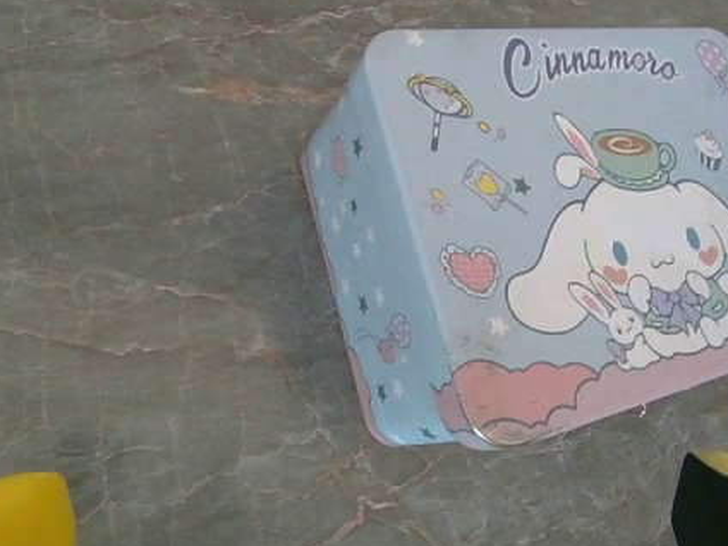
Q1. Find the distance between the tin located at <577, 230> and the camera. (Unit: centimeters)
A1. 21.2 centimeters.

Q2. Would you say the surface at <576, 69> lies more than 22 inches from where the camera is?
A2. No.

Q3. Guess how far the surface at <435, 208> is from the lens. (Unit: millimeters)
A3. 194 millimeters.

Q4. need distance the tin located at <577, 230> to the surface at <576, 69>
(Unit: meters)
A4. 0.061 meters.

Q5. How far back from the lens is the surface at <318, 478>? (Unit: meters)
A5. 0.237 meters.

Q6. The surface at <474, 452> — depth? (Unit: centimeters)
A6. 26.2 centimeters.

